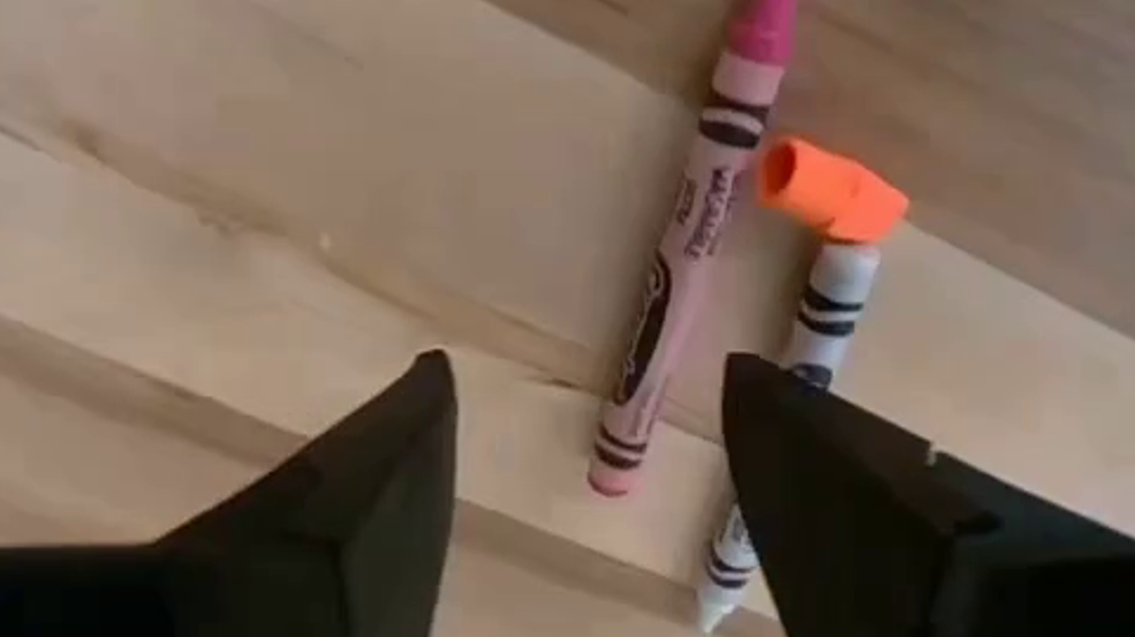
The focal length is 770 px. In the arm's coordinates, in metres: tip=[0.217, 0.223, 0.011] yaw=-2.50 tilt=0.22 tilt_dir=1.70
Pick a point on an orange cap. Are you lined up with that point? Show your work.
Orange cap: pixel (836, 192)
Going straight down, the gripper lands at: (606, 307)
Offset right in the picture ≈ 0.031 m
Offset up in the picture ≈ 0.026 m
Picture right, in the arm's axes = (cos(yaw), sin(yaw)) = (cos(-2.50), sin(-2.50)) = (-0.801, -0.598)
Picture up, in the arm's axes = (-sin(yaw), cos(yaw)) = (0.598, -0.801)
Move = offset right · picture right + offset up · picture up = 0.031 · (-0.801, -0.598) + 0.026 · (0.598, -0.801) = (-0.009, -0.039) m
Target = tip + move = (0.217, 0.223) + (-0.009, -0.039) = (0.208, 0.184) m
Distance to move = √((-0.009)² + (-0.039)²) = 0.040 m
Lined up (within 0.02 m)? 0.040 ≥ 0.02, so no
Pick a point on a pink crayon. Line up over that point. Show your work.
Pink crayon: pixel (685, 234)
Going straight down, the gripper lands at: (606, 307)
Offset right in the picture ≈ 0.011 m
Offset up in the picture ≈ 0.016 m
Picture right, in the arm's axes = (cos(yaw), sin(yaw)) = (cos(-2.50), sin(-2.50)) = (-0.801, -0.598)
Picture up, in the arm's axes = (-sin(yaw), cos(yaw)) = (0.598, -0.801)
Move = offset right · picture right + offset up · picture up = 0.011 · (-0.801, -0.598) + 0.016 · (0.598, -0.801) = (0.001, -0.019) m
Target = tip + move = (0.217, 0.223) + (0.001, -0.019) = (0.218, 0.204) m
Distance to move = √(0.001² + (-0.019)²) = 0.019 m
Already lined up (within 0.02 m)? 0.019 < 0.02, so yes
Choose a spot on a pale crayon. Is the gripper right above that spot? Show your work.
Pale crayon: pixel (836, 303)
Going straight down, the gripper lands at: (606, 307)
Offset right in the picture ≈ 0.034 m
Offset up in the picture ≈ 0.007 m
Picture right, in the arm's axes = (cos(yaw), sin(yaw)) = (cos(-2.50), sin(-2.50)) = (-0.801, -0.598)
Picture up, in the arm's axes = (-sin(yaw), cos(yaw)) = (0.598, -0.801)
Move = offset right · picture right + offset up · picture up = 0.034 · (-0.801, -0.598) + 0.007 · (0.598, -0.801) = (-0.023, -0.026) m
Target = tip + move = (0.217, 0.223) + (-0.023, -0.026) = (0.194, 0.197) m
Distance to move = √((-0.023)² + (-0.026)²) = 0.035 m
Lined up (within 0.02 m)? 0.035 ≥ 0.02, so no
